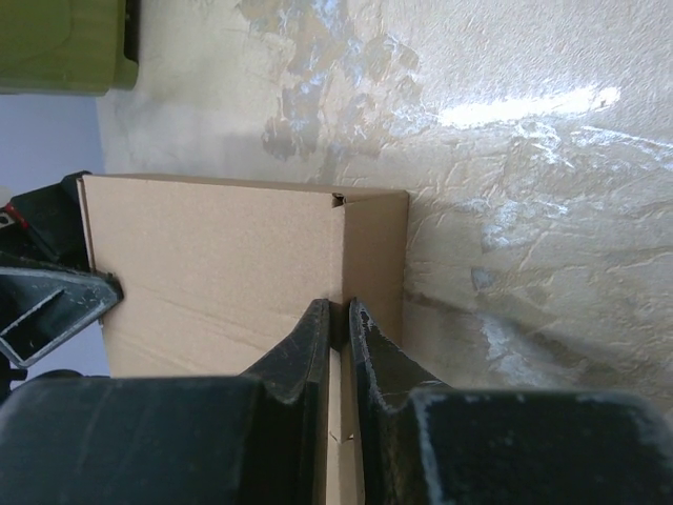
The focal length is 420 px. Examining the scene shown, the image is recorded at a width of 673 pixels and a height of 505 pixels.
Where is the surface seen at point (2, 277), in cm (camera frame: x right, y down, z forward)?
(-19.9, 1.1, 23.7)

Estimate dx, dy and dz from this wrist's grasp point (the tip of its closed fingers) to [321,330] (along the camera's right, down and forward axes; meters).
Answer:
(-0.005, 0.001, -0.038)

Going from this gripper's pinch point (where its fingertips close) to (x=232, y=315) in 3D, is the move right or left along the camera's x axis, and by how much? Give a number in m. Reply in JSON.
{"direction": "left", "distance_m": 0.046}

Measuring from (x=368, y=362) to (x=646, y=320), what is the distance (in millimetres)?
83

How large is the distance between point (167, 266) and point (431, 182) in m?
0.129

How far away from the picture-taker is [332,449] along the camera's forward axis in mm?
157

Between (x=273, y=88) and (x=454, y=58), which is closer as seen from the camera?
(x=454, y=58)

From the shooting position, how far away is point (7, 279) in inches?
9.35

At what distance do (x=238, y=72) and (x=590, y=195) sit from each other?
0.232 m

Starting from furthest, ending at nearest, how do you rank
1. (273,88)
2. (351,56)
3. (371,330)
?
(273,88), (351,56), (371,330)

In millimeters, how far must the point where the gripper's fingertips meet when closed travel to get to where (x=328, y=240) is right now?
27

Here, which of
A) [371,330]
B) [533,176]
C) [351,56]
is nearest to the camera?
[371,330]

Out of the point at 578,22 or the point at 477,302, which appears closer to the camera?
the point at 578,22

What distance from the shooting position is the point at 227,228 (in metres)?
0.167

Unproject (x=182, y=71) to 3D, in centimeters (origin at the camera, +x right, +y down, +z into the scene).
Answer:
(-13.6, -15.7, 34.2)

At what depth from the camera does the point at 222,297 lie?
7.03 inches

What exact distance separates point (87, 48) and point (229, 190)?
0.346 meters

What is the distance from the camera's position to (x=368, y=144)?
0.188 m

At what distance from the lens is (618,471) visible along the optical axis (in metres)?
0.029

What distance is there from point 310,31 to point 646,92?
0.513ft

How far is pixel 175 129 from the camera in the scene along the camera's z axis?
0.375m

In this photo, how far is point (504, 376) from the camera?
15.1cm

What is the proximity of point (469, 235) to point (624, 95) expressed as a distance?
2.49 inches

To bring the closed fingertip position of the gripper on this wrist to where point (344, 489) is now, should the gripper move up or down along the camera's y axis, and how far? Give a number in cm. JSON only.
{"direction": "down", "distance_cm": 7.3}

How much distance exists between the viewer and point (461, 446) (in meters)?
0.032

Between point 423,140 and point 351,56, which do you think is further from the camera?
point 351,56

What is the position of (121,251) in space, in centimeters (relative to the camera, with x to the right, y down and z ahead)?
(-12.1, -0.4, 22.2)
